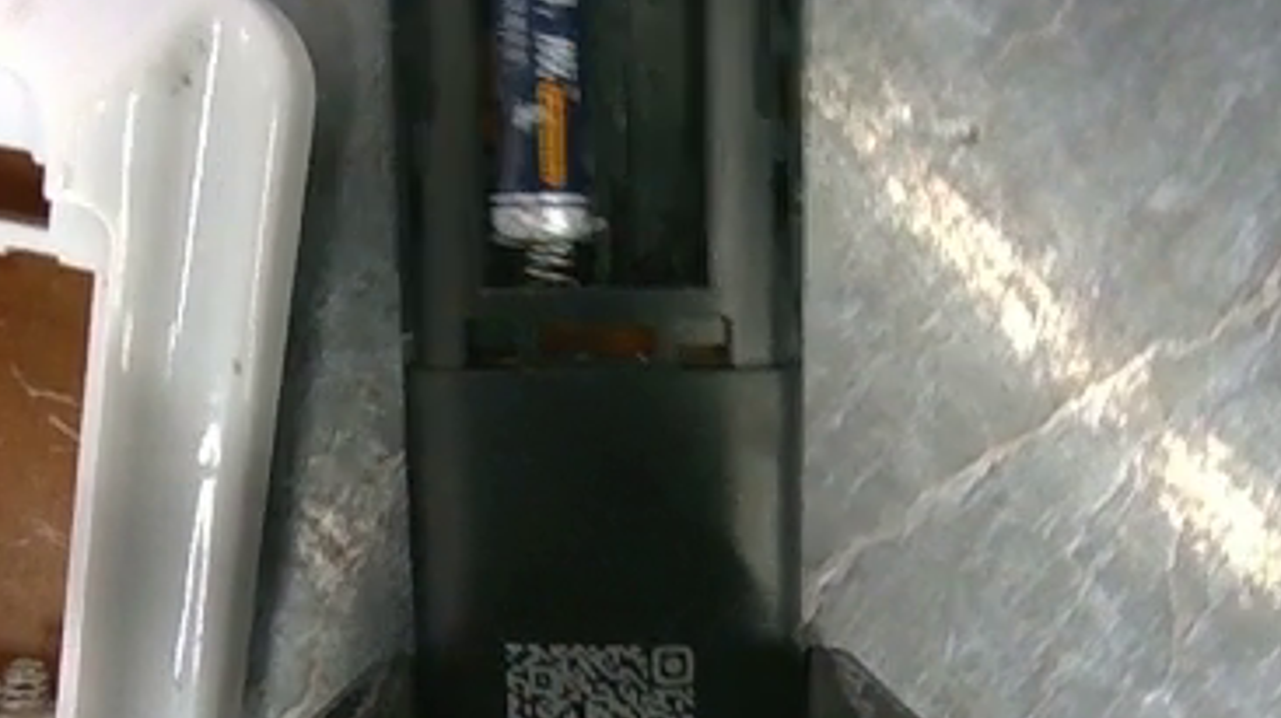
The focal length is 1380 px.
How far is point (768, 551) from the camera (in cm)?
13.6
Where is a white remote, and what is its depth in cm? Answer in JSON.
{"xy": [19, 474], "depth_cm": 13.3}
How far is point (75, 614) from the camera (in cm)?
13.0
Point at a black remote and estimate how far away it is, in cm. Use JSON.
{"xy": [603, 495], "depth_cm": 13.4}
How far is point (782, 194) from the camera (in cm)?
13.3
